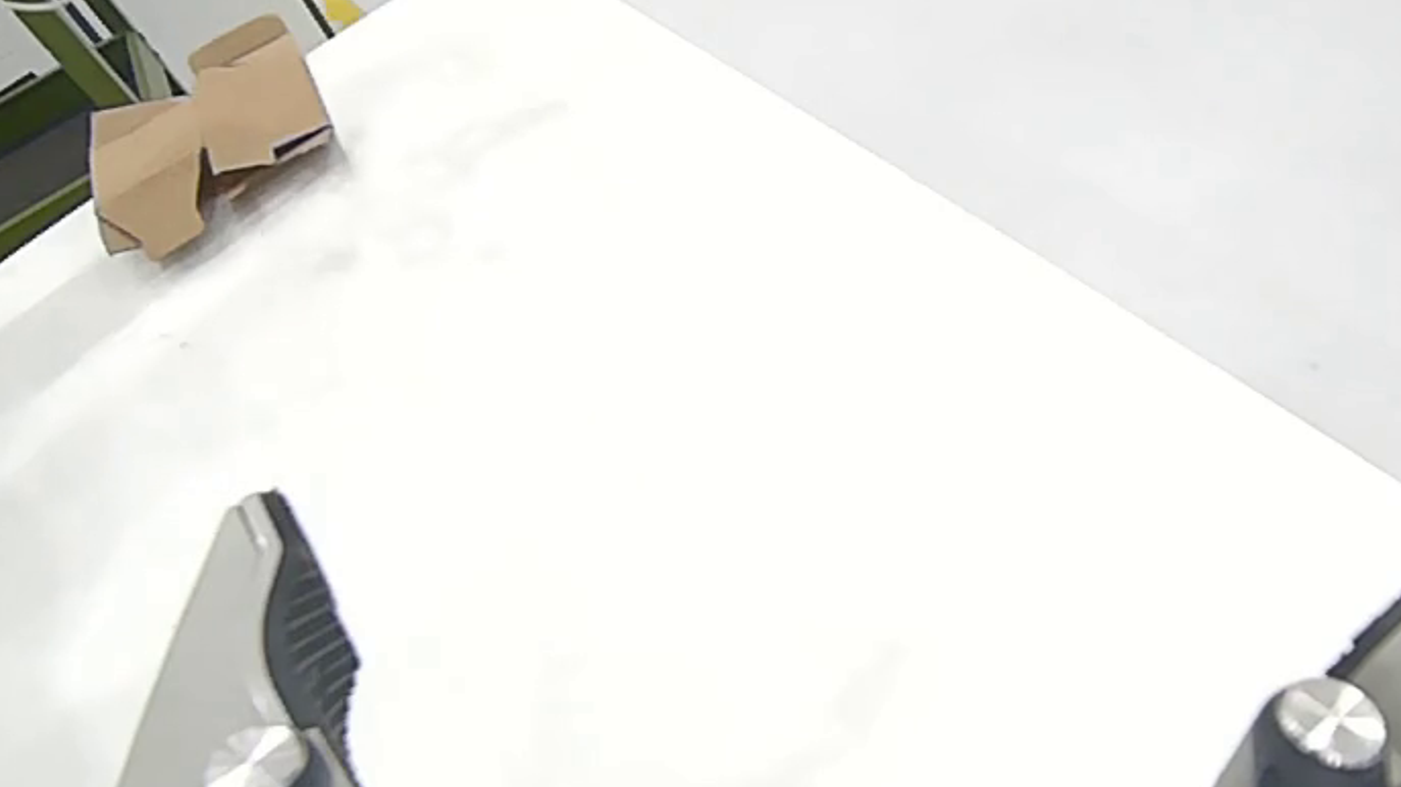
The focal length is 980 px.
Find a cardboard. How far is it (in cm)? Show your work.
Pixel: (253, 111)
Edges: (96, 206), (309, 75)
Size in the image = sqrt((309 - 96)^2 + (206 - 75)^2) = 250 px
Actual size: about 15.3 cm
Distance from the camera = focal length * actual size / size in the image = 980 * 15.3 / 250 = 60.0 cm
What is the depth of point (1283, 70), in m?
1.381
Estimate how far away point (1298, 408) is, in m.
1.068
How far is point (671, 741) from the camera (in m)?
0.352
